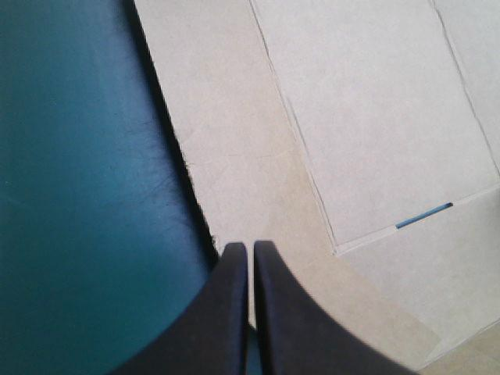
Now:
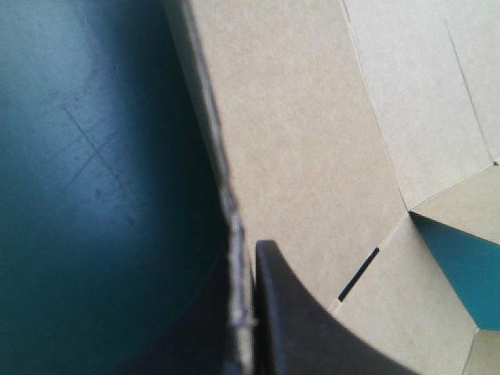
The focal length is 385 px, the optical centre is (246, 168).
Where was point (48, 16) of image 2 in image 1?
out of view
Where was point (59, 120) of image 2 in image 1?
out of view
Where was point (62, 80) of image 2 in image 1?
out of view
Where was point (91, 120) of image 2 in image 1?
out of view
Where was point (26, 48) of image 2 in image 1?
out of view
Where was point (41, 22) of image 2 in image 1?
out of view
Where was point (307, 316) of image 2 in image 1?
on the gripper
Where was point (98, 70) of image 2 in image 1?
out of view
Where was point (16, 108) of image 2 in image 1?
out of view
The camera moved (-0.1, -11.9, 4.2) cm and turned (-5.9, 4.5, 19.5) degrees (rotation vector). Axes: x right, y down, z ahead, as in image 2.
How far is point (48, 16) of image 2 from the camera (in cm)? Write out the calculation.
In image 1: out of view, so can't triangulate
Depth by eye ≈ 25.0 cm
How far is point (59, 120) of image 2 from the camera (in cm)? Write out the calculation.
In image 1: out of view, so can't triangulate
Depth by eye ≈ 24.3 cm
